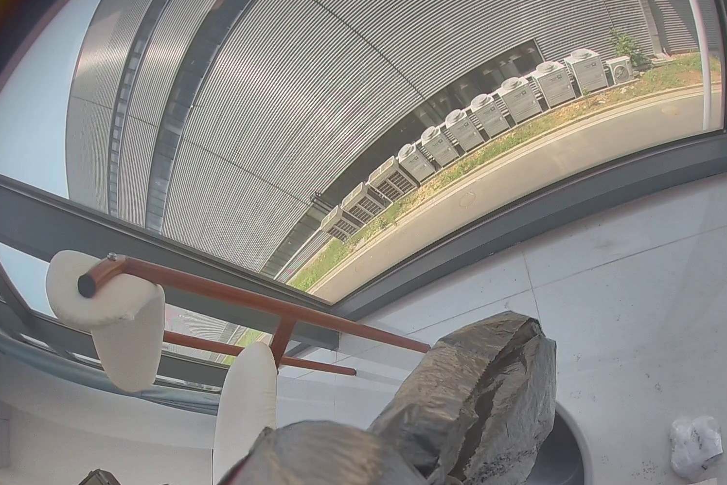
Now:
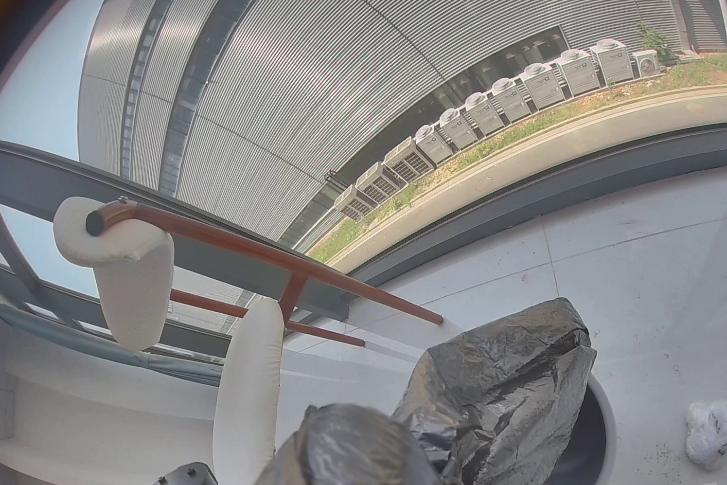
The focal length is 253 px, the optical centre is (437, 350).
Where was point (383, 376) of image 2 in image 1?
[374, 397]
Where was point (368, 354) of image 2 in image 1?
[360, 382]
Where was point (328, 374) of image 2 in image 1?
[322, 401]
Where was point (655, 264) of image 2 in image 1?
[633, 286]
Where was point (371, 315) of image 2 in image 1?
[361, 344]
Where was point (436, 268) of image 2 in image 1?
[423, 296]
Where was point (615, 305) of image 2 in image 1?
[596, 329]
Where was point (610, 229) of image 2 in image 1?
[589, 253]
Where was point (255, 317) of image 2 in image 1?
[248, 361]
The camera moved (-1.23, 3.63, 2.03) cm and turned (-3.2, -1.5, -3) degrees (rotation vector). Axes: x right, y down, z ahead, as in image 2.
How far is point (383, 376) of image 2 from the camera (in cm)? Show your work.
Same point in image 1: (374, 397)
Lens distortion: small
With the camera's turn undone = (374, 397) rotated by (3.2, 1.5, 3) degrees = (380, 379)
Parallax in x = 380 - 383 = -3 px, too small to triangulate
Estimated depth ~ 78.4 cm
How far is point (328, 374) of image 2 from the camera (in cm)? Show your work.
Same point in image 1: (322, 401)
Lens distortion: small
With the camera's turn undone = (322, 401) rotated by (3.2, 1.5, 3) degrees = (329, 380)
Parallax in y = 380 - 374 = 6 px, too small to triangulate
Estimated depth ~ 100.3 cm
